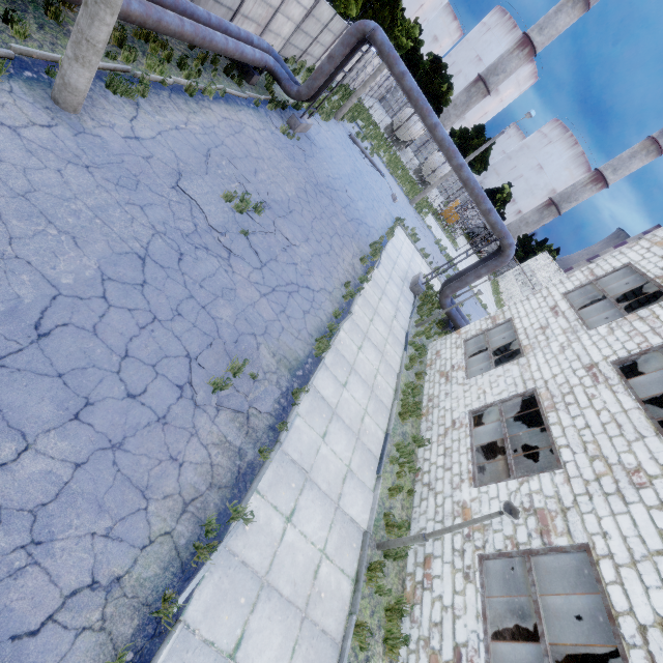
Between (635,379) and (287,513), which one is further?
(635,379)

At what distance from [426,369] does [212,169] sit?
1113 cm

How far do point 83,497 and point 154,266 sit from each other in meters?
4.19

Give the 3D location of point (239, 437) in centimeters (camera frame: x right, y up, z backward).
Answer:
(-173, -201, -626)

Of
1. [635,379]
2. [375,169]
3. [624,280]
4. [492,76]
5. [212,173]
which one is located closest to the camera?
[212,173]

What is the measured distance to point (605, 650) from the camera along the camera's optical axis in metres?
11.3

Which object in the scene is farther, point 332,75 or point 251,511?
point 332,75

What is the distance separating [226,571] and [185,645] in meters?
0.91

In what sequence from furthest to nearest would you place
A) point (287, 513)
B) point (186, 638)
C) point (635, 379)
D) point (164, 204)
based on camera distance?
point (635, 379)
point (164, 204)
point (287, 513)
point (186, 638)

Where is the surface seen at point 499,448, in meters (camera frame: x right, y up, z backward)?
(8.05, -5.58, -15.86)

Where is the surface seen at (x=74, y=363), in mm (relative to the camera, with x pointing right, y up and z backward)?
(-3746, -460, -4824)

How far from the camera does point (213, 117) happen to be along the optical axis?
36.4ft

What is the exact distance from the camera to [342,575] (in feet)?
21.4

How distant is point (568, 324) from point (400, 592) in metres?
9.33

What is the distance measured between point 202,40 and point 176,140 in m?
4.45

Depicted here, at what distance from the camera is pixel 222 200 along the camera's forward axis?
928cm

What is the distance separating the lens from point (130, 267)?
6.21 meters

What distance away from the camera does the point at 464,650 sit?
599cm

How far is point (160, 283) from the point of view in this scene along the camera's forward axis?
6535 mm

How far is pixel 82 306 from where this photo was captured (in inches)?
207

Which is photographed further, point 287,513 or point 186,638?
point 287,513

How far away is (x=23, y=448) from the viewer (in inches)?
158

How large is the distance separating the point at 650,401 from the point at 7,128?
72.5 feet
